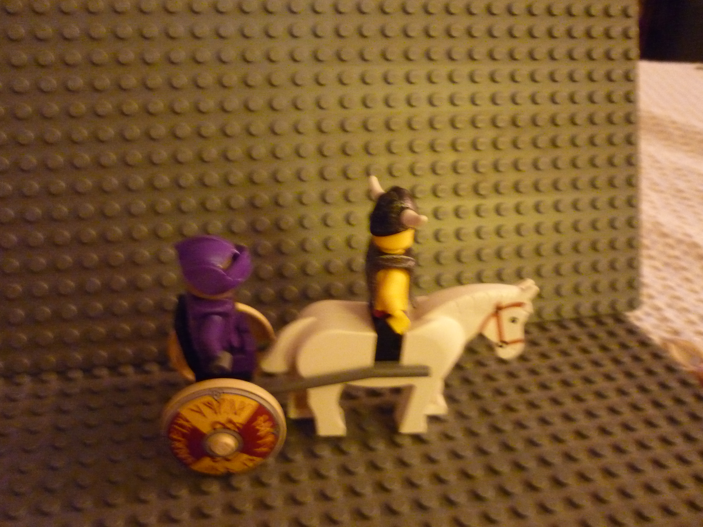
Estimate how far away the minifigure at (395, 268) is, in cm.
18.2
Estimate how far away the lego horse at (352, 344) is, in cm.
19.4
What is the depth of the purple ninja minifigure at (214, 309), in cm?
18.1
